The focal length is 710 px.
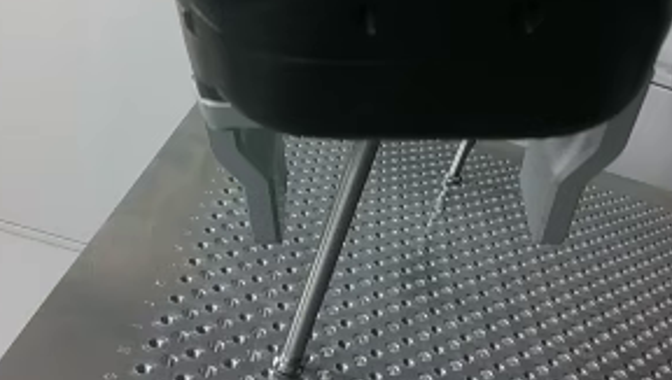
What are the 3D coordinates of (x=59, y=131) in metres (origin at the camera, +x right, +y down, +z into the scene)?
(-0.525, -0.111, 1.368)

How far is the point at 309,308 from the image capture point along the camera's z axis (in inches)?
14.33

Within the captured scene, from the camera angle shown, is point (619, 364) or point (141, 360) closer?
point (141, 360)

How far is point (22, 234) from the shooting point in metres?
1.477

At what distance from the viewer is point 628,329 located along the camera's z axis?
1.729 feet

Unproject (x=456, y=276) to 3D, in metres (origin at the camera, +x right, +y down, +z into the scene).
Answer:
(0.089, 0.064, 0.523)

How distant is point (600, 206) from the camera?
730mm

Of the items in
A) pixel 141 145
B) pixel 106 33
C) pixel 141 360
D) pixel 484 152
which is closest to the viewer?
pixel 141 360

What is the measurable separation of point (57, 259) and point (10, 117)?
0.973 feet

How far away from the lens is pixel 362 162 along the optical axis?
1.062 ft

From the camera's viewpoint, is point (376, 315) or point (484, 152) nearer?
point (376, 315)

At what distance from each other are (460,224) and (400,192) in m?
0.061

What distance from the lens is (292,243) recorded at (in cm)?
49.6

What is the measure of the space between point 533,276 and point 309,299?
26.0cm

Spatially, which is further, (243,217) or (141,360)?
(243,217)

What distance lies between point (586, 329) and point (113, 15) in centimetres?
102.1

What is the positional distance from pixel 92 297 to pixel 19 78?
3.502ft

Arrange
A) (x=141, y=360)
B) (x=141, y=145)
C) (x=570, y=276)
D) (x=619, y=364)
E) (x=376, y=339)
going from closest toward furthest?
(x=141, y=360), (x=376, y=339), (x=619, y=364), (x=570, y=276), (x=141, y=145)

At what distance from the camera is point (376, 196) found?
598mm

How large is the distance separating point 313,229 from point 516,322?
0.159 metres

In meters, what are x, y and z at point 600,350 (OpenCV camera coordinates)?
(0.184, 0.112, 0.490)

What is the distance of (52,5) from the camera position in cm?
125.5

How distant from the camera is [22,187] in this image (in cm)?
143.1
